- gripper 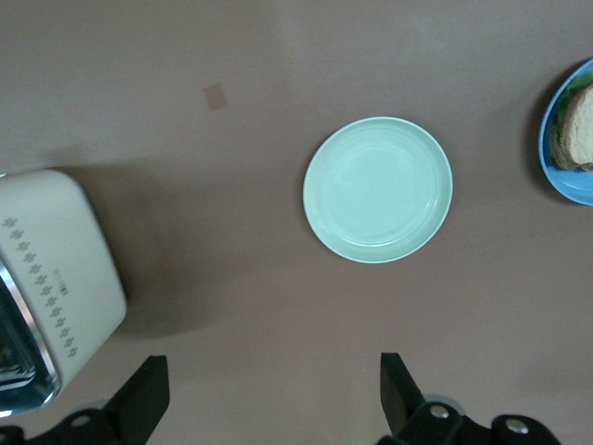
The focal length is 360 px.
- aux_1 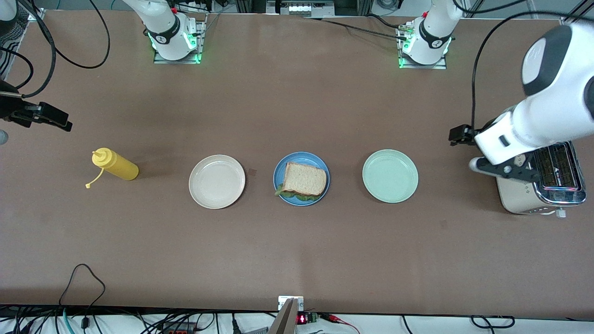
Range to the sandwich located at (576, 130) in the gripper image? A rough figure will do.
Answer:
The camera is 43 centimeters from the sandwich located at (576, 130) in the gripper image.
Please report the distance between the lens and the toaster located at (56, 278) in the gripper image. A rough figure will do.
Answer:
Maybe 40 centimeters.
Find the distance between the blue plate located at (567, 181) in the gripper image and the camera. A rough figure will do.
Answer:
About 49 centimeters from the camera.
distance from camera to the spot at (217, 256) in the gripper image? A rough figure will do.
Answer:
Somewhere near 53 centimeters.
